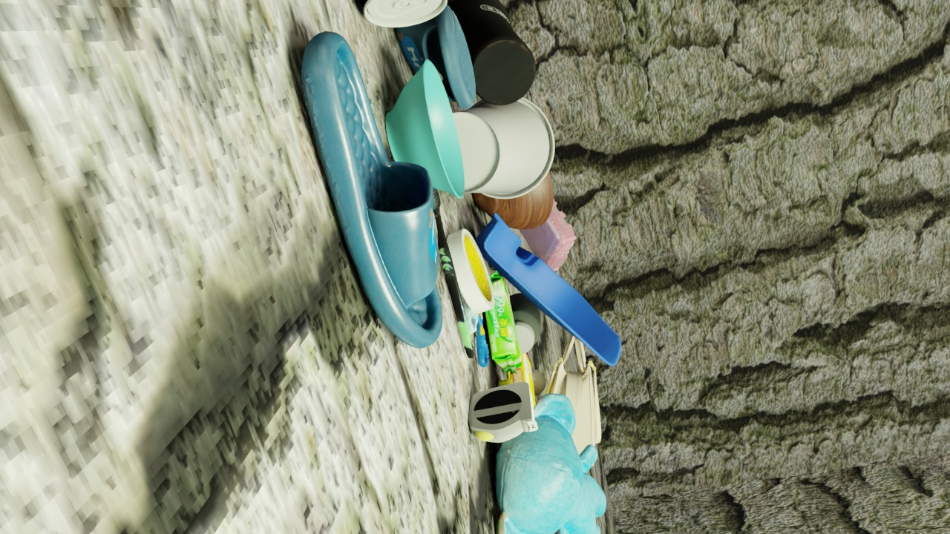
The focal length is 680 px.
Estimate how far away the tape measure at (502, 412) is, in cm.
66.6
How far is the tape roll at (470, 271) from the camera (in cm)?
74.9
